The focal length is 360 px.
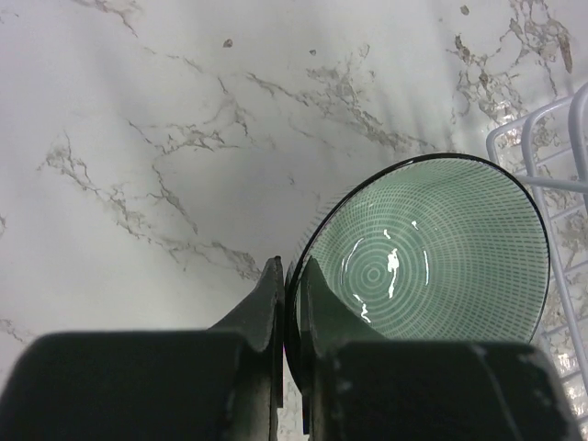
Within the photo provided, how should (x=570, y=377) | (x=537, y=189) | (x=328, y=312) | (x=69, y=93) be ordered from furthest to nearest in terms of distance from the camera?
(x=570, y=377)
(x=537, y=189)
(x=69, y=93)
(x=328, y=312)

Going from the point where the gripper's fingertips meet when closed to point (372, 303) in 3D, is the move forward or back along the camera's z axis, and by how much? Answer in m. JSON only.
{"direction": "forward", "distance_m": 0.020}

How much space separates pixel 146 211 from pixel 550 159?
21.4cm

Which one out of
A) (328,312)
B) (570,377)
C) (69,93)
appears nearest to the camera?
(328,312)

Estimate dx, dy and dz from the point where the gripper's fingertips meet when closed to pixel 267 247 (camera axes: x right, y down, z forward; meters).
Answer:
(-0.014, -0.005, 0.034)

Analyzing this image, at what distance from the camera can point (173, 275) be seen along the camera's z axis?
0.18 meters

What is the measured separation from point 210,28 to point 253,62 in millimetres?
23

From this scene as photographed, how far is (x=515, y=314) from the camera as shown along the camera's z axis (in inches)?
5.92

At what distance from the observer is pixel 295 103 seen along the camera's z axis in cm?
17.3

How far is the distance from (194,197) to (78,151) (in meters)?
0.06

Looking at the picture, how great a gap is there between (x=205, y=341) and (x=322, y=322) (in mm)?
51

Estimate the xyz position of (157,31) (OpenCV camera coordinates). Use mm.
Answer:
(-64, -85, 160)

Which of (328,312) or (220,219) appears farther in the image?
(220,219)

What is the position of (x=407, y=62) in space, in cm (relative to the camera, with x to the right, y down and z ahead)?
(5.4, -7.9, 17.7)

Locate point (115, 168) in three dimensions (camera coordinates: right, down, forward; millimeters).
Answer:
(-86, -25, 167)

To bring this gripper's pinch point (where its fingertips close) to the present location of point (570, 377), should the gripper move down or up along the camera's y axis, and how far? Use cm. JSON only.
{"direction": "down", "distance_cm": 7.6}

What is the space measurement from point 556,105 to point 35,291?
0.28m

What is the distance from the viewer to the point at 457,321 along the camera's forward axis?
163mm

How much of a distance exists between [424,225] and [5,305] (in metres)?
0.20

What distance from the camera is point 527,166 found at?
19.5 cm

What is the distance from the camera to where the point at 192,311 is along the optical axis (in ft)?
0.60

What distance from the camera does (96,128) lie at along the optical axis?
16.3 cm

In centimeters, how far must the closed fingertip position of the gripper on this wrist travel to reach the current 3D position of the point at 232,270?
4.7

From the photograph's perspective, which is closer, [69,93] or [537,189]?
[69,93]

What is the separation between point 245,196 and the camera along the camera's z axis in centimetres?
17.7

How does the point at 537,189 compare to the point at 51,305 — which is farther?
the point at 537,189

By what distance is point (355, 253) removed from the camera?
164mm
